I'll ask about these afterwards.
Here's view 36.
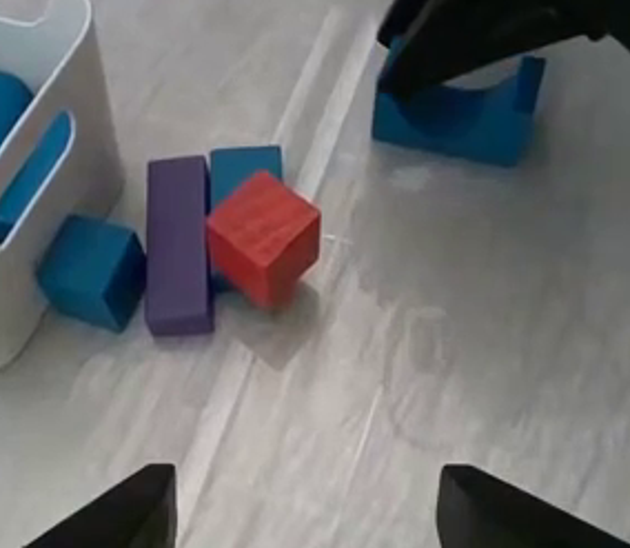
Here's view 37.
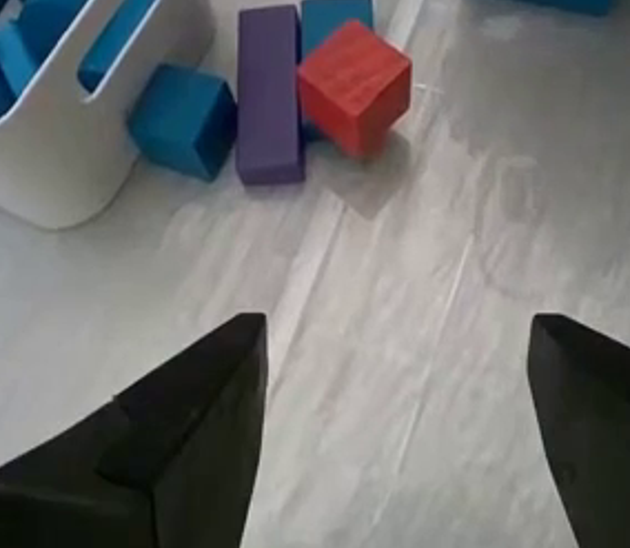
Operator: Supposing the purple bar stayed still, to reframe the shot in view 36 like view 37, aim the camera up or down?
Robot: down
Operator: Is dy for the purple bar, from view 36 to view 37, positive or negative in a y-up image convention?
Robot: positive
